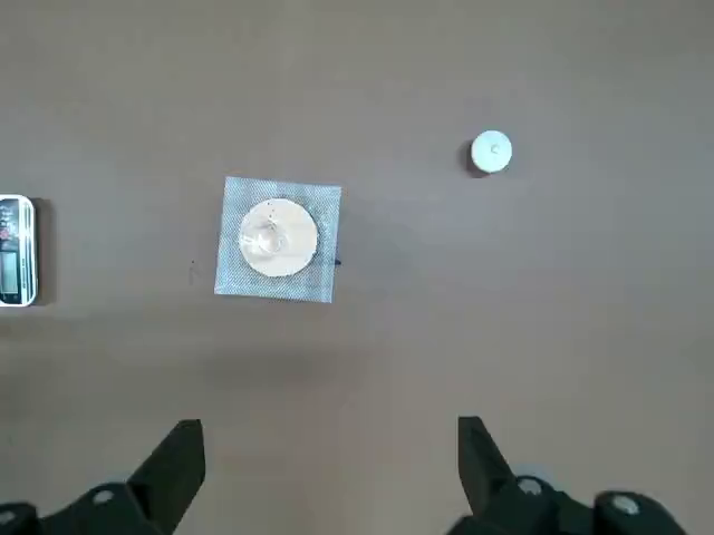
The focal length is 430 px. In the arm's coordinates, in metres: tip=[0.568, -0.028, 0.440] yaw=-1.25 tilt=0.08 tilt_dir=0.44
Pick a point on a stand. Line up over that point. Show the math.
Stand: at (276, 239)
Going straight down, the gripper lands at: (356, 298)
Error right in the image ≈ -0.081 m
Error up in the image ≈ 0.077 m
Image right, in the arm's axes = (cos(yaw), sin(yaw)) = (cos(-1.25), sin(-1.25)) = (0.315, -0.949)
Image up, in the arm's axes = (-sin(yaw), cos(yaw)) = (0.949, 0.315)
Move = error right × image right + error up × image up = -0.081 × (0.315, -0.949) + 0.077 × (0.949, 0.315) = (0.048, 0.101) m
Goal = tip + move = (0.568, -0.028) + (0.048, 0.101) = (0.616, 0.073) m
Length of the move = √(0.048² + 0.101²) = 0.112 m
Lined up to begin with (within 0.02 m)? 0.112 ≥ 0.02, so no
